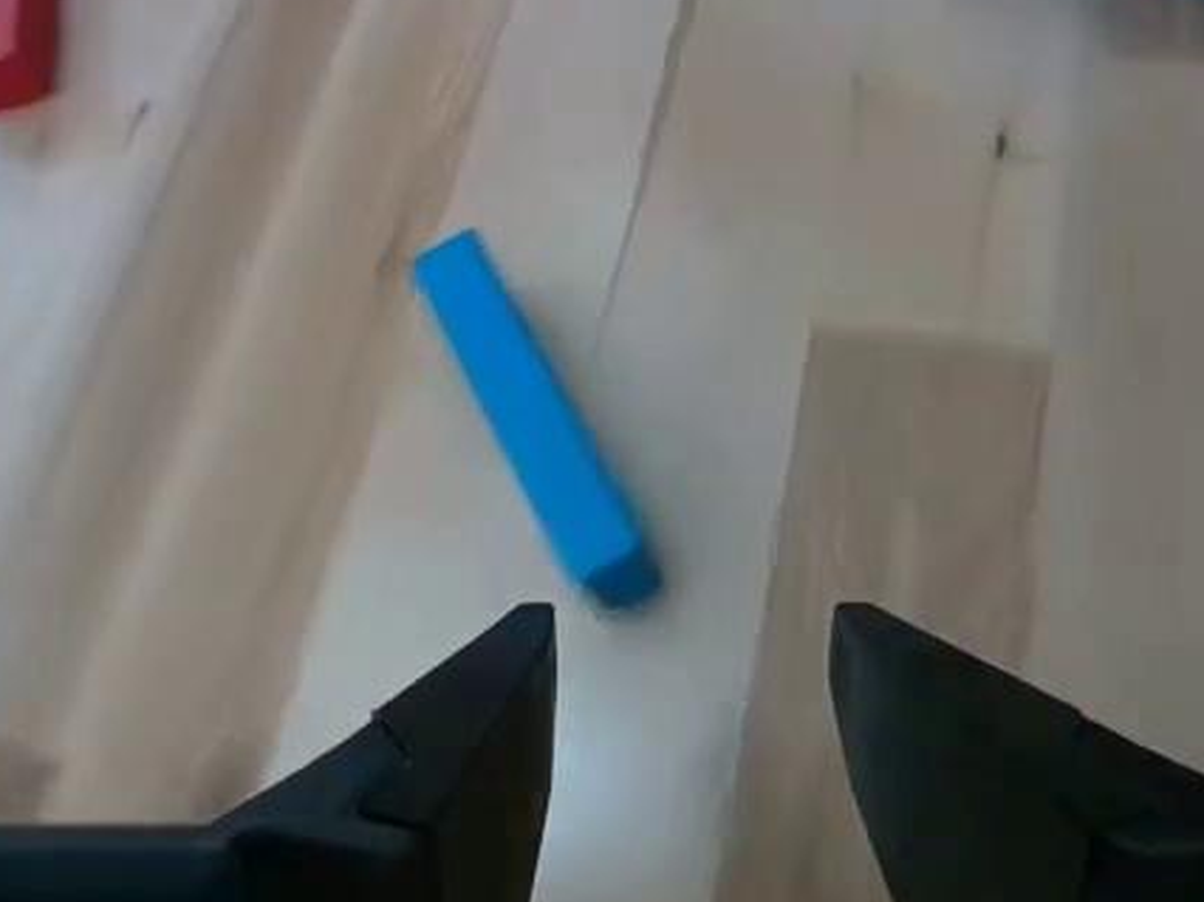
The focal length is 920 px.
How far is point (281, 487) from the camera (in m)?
0.197
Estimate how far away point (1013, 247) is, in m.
0.188
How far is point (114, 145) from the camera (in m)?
0.240
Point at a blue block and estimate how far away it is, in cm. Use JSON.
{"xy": [580, 510], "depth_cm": 15.8}
